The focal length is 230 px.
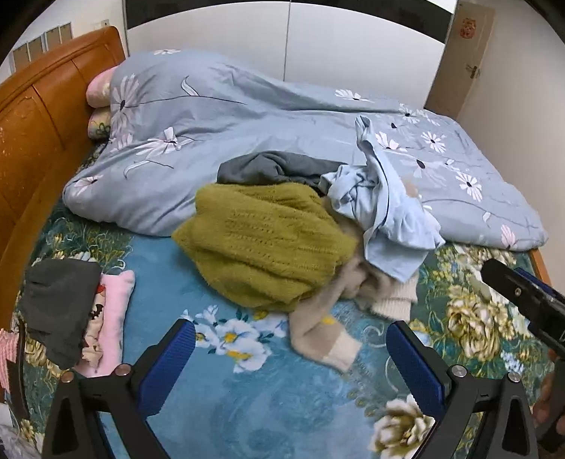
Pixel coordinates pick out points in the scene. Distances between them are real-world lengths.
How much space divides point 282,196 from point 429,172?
1.694 ft

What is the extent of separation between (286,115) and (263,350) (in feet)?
2.577

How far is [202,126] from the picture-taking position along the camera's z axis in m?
0.727

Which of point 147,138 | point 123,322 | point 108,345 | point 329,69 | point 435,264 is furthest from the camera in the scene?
point 329,69

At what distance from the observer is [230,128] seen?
723 millimetres

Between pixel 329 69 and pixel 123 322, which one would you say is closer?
pixel 123 322

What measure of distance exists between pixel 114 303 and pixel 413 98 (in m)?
1.794

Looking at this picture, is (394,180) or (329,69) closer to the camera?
(394,180)

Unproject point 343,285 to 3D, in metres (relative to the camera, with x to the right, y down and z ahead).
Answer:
(0.107, 0.097, 0.385)

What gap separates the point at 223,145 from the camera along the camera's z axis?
60.8 cm

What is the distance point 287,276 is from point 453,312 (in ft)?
1.322

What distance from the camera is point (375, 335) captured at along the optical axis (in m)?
0.383

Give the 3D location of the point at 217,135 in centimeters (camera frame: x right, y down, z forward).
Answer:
(-20.6, -30.2, 66.6)

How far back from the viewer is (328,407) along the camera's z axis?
0.303 metres

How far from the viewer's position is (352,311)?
1.356 feet

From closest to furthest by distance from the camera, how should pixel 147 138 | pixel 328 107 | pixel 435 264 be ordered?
pixel 435 264, pixel 147 138, pixel 328 107

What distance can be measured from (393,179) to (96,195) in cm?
68.4

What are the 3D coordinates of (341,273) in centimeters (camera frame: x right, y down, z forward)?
(10.2, 7.6, 38.5)

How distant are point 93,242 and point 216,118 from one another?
1.929 ft

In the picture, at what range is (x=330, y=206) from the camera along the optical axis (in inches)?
15.25

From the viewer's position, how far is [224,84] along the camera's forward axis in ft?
2.382

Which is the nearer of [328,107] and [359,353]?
[359,353]

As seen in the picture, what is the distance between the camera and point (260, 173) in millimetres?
430
